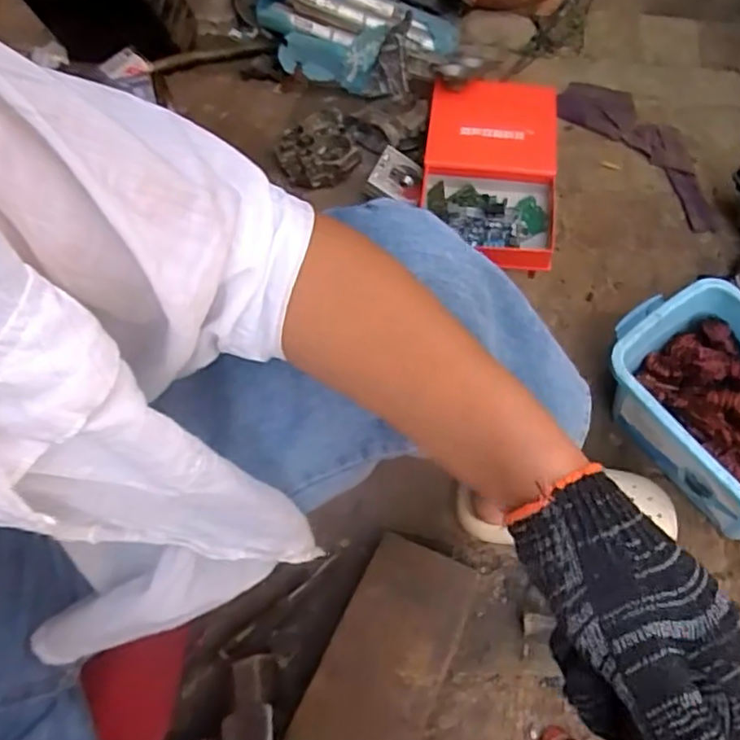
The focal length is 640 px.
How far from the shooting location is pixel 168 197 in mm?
293

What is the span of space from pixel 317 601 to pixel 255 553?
1.124 feet

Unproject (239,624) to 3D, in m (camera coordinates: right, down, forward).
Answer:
(-0.133, 0.278, 0.792)

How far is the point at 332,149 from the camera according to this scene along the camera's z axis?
107.8 cm

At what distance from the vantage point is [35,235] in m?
0.259

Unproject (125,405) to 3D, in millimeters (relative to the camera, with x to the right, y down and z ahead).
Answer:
(-96, 12, 288)

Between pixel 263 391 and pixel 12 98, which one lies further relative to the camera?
pixel 263 391

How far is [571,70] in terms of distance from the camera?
44.40 inches

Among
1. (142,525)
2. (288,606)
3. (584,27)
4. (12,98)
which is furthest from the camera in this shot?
(584,27)

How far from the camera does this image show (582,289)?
915mm

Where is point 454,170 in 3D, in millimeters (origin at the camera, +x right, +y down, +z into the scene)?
(140, -317, 969)

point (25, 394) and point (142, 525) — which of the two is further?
point (142, 525)

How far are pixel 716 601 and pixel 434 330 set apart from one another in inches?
6.61

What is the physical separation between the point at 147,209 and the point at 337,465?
0.250 metres

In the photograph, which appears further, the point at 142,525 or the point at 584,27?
the point at 584,27

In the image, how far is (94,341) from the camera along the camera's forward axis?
0.262m

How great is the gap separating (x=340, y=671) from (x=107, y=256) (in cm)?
53.9

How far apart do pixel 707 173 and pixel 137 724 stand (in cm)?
103.6

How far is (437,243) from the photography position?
1.350ft

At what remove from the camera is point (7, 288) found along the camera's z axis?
23.7 cm

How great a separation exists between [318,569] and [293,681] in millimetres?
115

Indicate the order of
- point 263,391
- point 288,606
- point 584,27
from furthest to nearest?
point 584,27 → point 288,606 → point 263,391

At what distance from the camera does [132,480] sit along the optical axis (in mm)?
345
